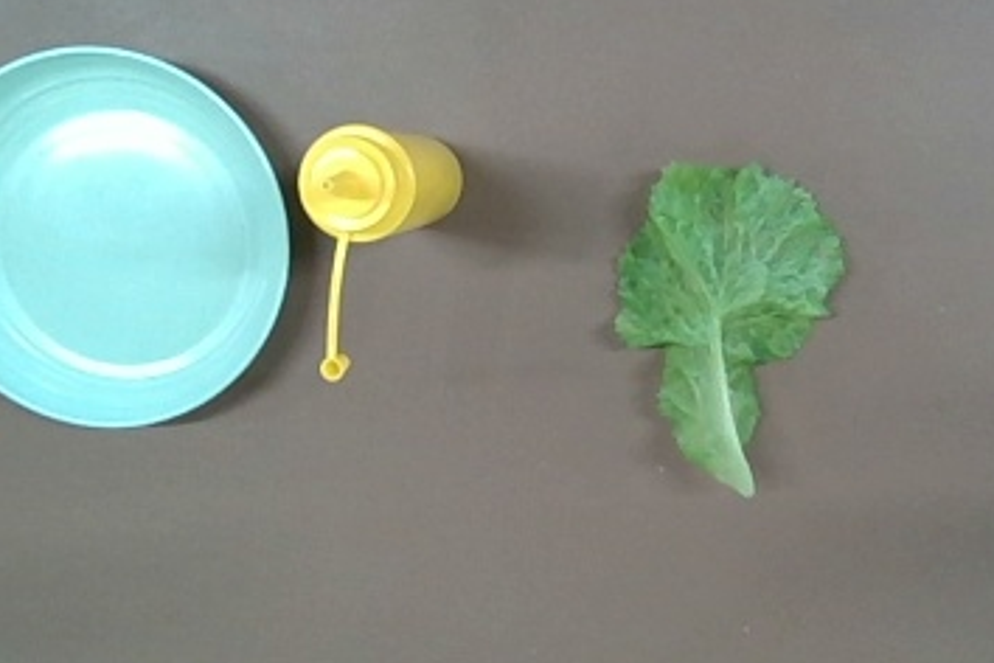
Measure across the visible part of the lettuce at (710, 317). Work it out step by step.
True span ≈ 14.1 cm
Edges: (668, 419), (771, 172)
Span in the image = √((771 - 668)² + (419 - 172)²) = 268 px
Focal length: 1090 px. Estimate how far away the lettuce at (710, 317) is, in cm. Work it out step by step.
Distance = focal length · true span / span in the image = 1090 · 14.1 / 268 = 57.3 cm
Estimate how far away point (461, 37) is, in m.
0.569
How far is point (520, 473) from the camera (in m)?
0.603
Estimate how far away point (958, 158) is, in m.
0.576
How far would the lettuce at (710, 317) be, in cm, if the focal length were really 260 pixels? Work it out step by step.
Distance = focal length · true span / span in the image = 260 · 14.1 / 268 = 13.7 cm
